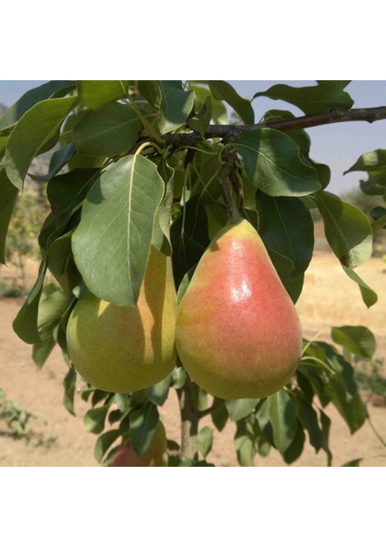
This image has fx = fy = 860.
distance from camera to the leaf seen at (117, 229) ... 0.49 metres
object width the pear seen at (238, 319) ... 0.07 metres
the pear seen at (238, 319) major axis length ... 0.10 metres
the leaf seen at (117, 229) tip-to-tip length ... 0.08 metres
